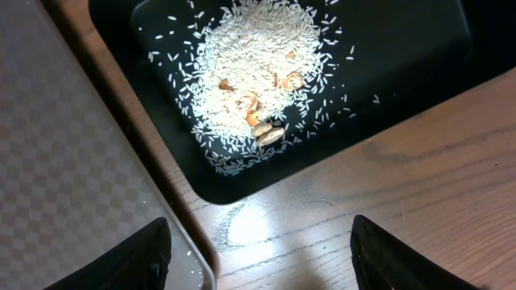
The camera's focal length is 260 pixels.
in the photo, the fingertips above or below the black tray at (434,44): below
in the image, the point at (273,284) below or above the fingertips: below
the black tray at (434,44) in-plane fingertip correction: right: 14.9 centimetres; up: 5.7 centimetres
